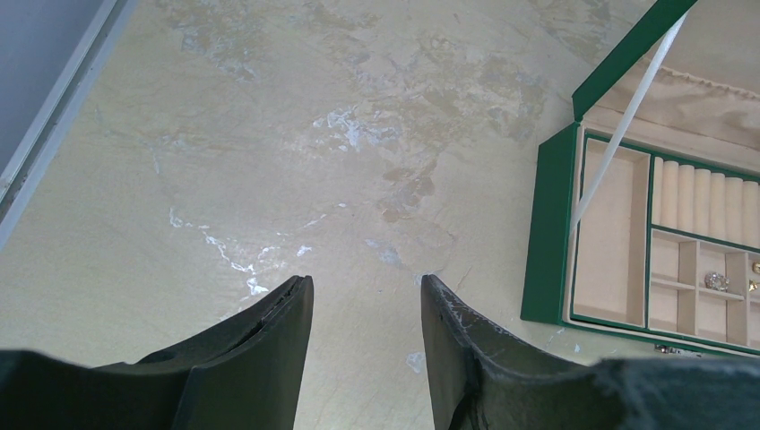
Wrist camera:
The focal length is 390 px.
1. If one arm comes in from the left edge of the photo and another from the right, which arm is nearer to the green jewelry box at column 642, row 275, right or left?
right
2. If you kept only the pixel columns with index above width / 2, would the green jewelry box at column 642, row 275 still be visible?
yes
